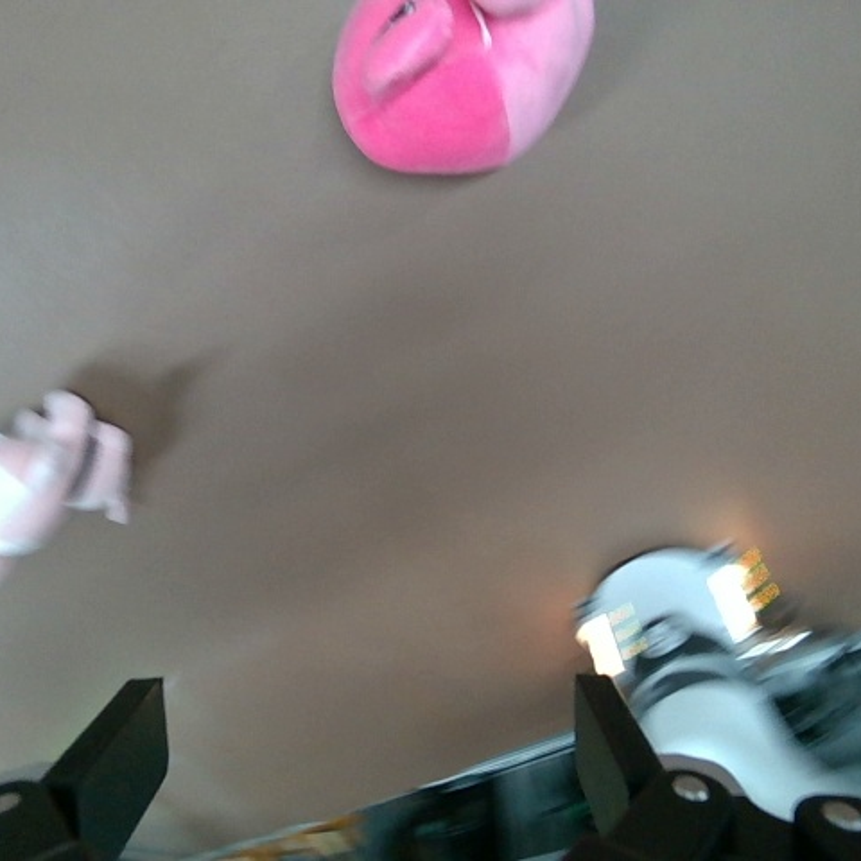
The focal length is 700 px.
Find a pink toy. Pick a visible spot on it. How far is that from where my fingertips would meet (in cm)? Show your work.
Where the fingertips would meet: pixel (371, 686), depth ≈ 16.4 cm
Pink toy: pixel (445, 85), depth ≈ 43.5 cm
Forward = object depth - fingertip depth = 43.5 - 16.4 = 27.1 cm
Right of the fingertips ≈ 2.9 cm
Down from the fingertips ≈ -27.9 cm
Straight-line distance = √(forward² + right² + down²) = √(27.1² + 2.9² + (-27.9)²) = 39.0 cm
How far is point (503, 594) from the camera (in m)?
0.82
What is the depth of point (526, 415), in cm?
70.6
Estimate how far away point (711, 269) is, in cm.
62.6
